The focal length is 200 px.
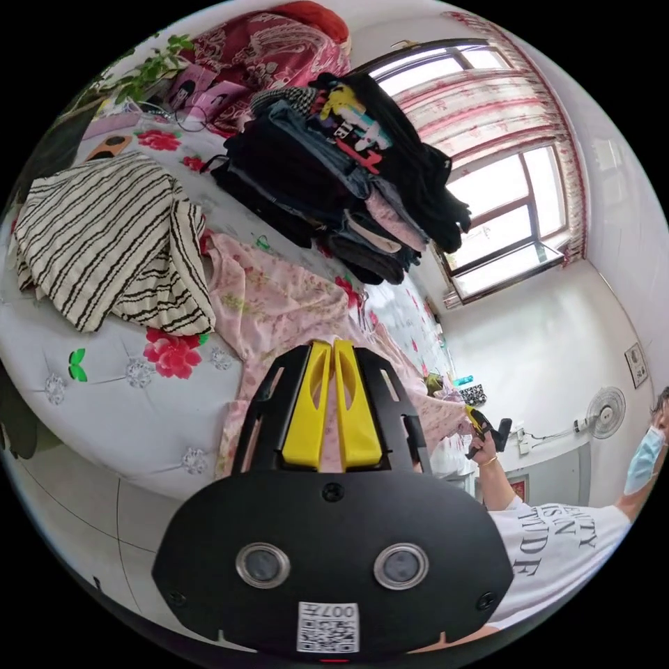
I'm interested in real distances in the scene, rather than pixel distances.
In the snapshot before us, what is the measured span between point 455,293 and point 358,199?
7.659ft

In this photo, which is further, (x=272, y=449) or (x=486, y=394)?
(x=486, y=394)

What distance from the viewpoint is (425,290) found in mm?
2464

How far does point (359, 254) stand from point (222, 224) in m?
0.51

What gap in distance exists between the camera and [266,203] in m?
0.46

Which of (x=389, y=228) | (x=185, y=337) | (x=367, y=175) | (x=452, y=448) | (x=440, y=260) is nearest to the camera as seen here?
(x=185, y=337)

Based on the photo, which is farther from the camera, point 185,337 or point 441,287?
point 441,287

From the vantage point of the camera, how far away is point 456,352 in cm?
242.2

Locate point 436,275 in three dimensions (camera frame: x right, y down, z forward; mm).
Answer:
(1290, -834, 2266)

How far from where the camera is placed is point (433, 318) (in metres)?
2.54

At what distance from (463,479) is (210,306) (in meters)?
2.50

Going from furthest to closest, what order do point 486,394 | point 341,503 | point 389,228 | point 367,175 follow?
1. point 486,394
2. point 389,228
3. point 367,175
4. point 341,503

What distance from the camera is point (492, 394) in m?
1.87

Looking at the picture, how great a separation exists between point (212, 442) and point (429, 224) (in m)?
0.79

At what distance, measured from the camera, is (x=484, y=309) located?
7.575 ft

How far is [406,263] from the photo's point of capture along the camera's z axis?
2.511ft

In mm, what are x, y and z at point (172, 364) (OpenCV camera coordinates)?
(-227, 33, 213)

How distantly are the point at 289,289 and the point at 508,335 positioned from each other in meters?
2.79

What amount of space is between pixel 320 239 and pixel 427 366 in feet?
3.61

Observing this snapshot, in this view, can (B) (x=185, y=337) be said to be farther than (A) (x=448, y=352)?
No

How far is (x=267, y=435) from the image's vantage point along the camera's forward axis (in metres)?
0.07

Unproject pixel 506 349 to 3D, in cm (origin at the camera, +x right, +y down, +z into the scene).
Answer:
(216.1, 11.9, 192.7)

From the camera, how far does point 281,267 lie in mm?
463
